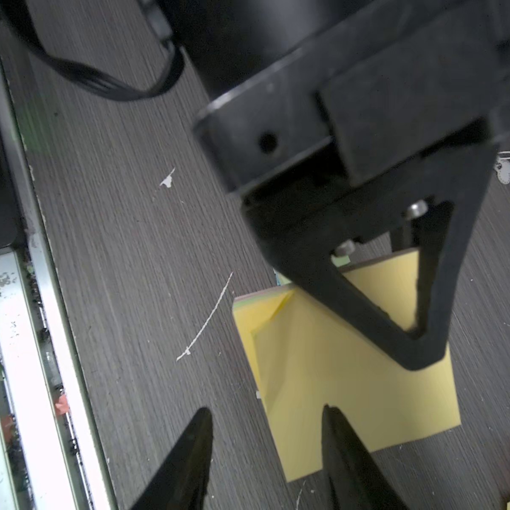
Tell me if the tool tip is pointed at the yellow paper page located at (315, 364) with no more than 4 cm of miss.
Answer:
Yes
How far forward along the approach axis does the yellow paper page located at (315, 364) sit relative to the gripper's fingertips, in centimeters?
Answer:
1.6
